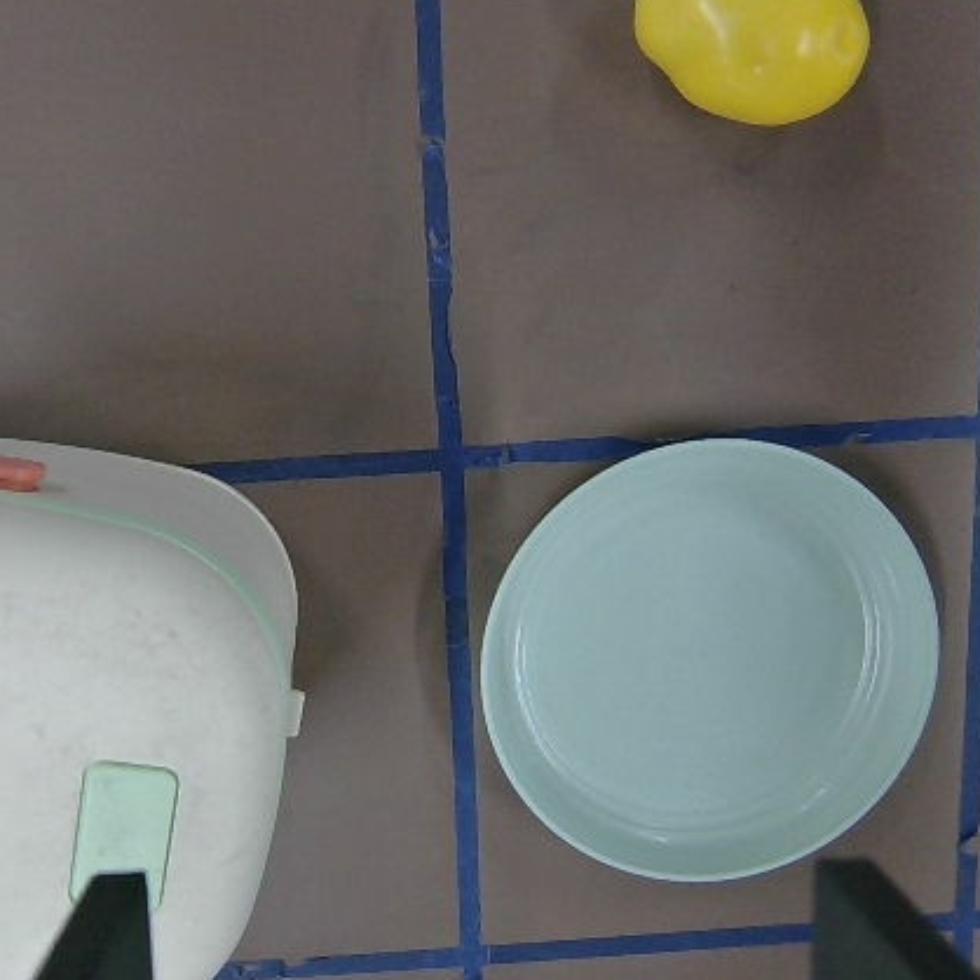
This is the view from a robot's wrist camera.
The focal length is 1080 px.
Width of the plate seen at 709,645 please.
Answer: Approximately 20.2 cm
